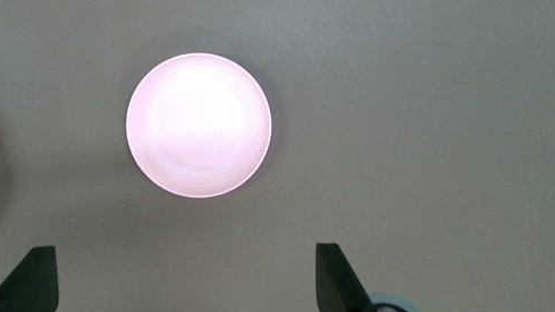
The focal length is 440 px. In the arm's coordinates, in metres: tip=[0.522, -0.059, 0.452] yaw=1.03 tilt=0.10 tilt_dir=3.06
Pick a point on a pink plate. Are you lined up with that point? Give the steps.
Pink plate: pixel (199, 126)
Where the gripper would land: (219, 125)
Offset right in the picture ~ -0.028 m
Offset up in the picture ~ 0.000 m
Picture right, in the arm's axes = (cos(yaw), sin(yaw)) = (cos(1.03), sin(1.03)) = (0.515, 0.857)
Picture up, in the arm's axes = (-sin(yaw), cos(yaw)) = (-0.857, 0.515)
Move = offset right * picture right + offset up * picture up = -0.028 * (0.515, 0.857) + 0.000 * (-0.857, 0.515) = (-0.014, -0.024) m
New position = tip + move = (0.522, -0.059) + (-0.014, -0.024) = (0.508, -0.083) m
Distance to move = sqrt((-0.014)**2 + (-0.024)**2) = 0.028 m
Lined up (within 0.02 m)? 0.028 >= 0.02, so no
